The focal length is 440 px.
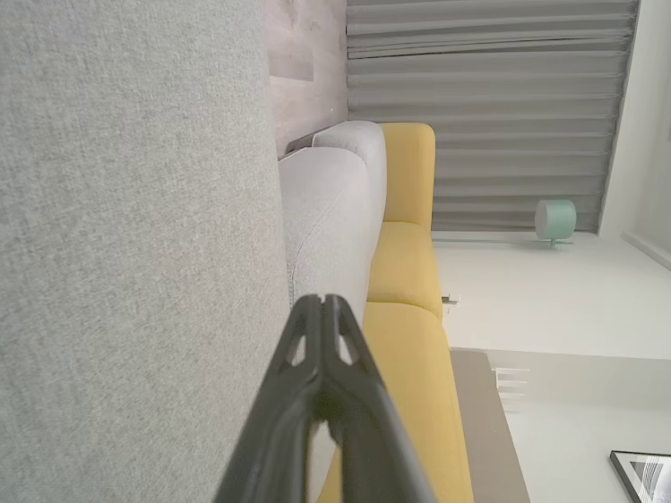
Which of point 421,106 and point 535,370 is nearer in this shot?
point 535,370

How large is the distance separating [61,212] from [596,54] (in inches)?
156.99

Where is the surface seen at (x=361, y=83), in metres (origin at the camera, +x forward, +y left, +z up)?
(3.516, -0.203, 1.317)

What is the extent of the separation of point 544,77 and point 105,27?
3.81 m

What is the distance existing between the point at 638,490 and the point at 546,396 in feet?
1.78

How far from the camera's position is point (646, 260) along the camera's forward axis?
3.10 m

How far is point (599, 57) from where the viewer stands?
328.6cm

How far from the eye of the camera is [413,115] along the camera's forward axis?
354.5cm

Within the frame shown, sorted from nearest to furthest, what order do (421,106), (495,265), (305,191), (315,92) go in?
(305,191)
(315,92)
(495,265)
(421,106)

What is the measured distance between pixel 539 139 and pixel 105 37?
3832mm

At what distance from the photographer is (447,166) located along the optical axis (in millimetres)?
3651

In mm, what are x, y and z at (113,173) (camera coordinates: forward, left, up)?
(157, 80, 28)

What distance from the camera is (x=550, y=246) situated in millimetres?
3400

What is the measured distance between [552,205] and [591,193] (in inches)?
24.19

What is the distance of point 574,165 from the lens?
354.3 cm

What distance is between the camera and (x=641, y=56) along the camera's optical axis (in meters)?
3.21

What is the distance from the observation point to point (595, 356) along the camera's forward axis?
6.469 feet

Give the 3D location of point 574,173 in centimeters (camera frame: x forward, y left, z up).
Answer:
(356.6, -190.3, 62.2)

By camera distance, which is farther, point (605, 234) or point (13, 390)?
point (605, 234)

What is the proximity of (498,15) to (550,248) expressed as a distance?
5.754ft

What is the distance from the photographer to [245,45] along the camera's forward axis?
0.30 m

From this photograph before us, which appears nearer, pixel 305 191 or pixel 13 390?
pixel 13 390

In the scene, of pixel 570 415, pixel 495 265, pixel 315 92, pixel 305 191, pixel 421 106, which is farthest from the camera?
pixel 421 106
